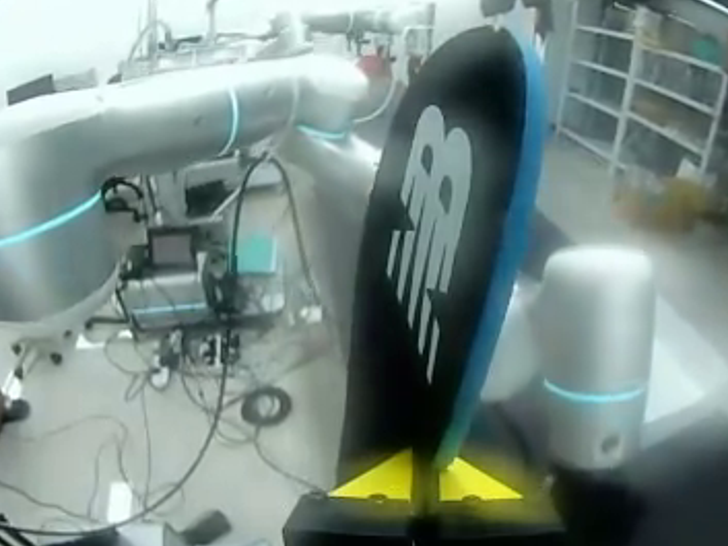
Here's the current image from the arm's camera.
Comparing the spot at 223,386 with the spot at 681,483, the object at greater depth is the spot at 223,386.
The Euclidean distance from the spot at 681,118 to the spot at 298,303 measures 3.49 metres.
The spot at 252,262 has a depth from the camera of 2.24 metres.
Comparing how far the spot at 623,93 and the spot at 298,303 are from the camera, the nearer is the spot at 298,303.
Between the spot at 240,1 and the spot at 681,118, the one closer to the camera is the spot at 681,118.
The vector from the spot at 240,1 to the spot at 681,483 has a length of 4.36 metres.
The 3D distance between the spot at 623,93 and the spot at 223,386 comes to 4.65 metres.
